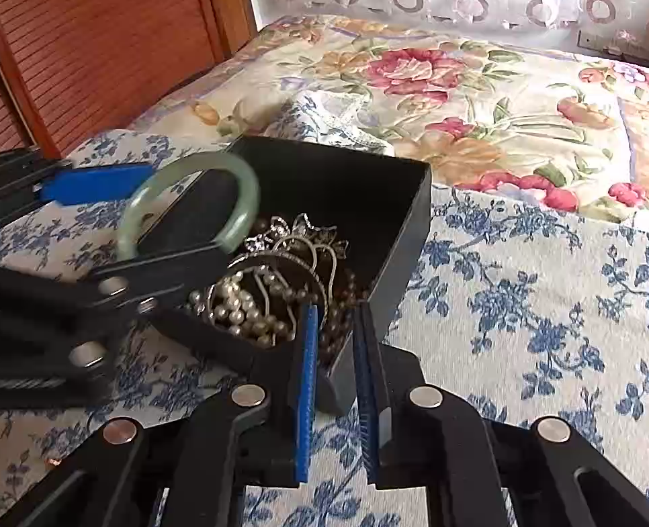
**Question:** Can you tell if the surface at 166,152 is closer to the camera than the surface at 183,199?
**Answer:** No

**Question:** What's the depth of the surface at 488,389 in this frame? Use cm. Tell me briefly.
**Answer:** Close to 18.5 centimetres.

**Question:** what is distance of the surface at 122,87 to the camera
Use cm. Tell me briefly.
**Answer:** 95.5 centimetres.

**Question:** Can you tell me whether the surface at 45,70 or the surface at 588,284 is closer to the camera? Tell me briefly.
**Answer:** The surface at 588,284 is closer.

